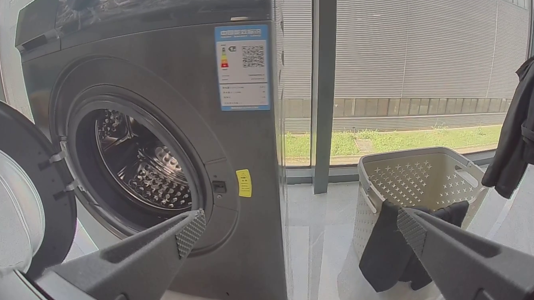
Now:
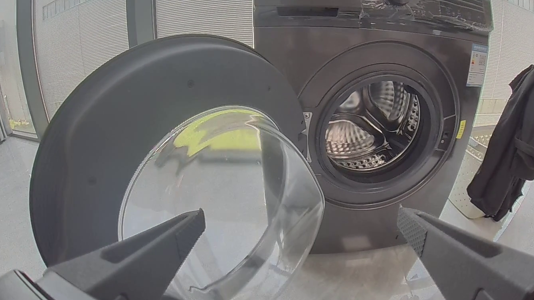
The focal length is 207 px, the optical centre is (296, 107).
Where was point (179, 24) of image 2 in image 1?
hidden
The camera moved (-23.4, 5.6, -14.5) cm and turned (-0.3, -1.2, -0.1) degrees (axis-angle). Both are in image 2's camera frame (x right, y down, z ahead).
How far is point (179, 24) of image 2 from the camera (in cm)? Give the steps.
Same point in image 1: hidden, so can't triangulate
Depth ≈ 93.7 cm
